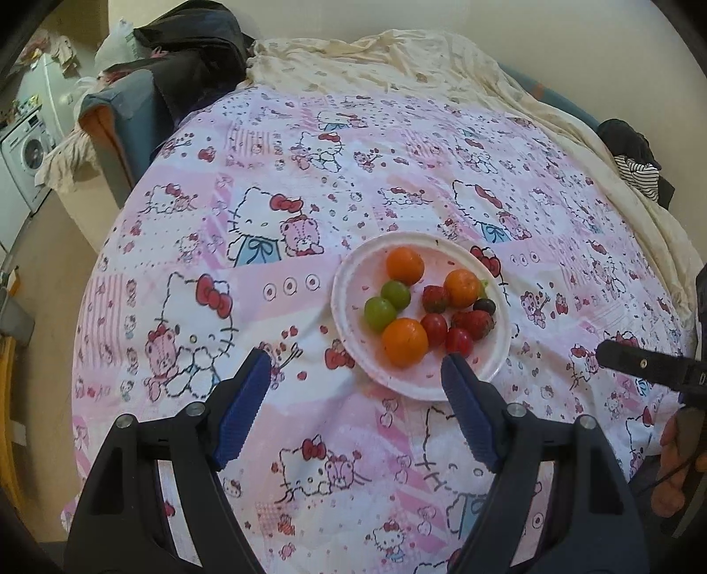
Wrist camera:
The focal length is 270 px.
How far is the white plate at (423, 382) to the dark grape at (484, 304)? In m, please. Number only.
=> 0.111
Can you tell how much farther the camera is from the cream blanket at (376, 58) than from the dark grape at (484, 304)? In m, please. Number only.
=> 0.665
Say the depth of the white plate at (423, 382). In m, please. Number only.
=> 0.235
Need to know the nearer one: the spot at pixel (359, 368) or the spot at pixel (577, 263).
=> spot at pixel (359, 368)
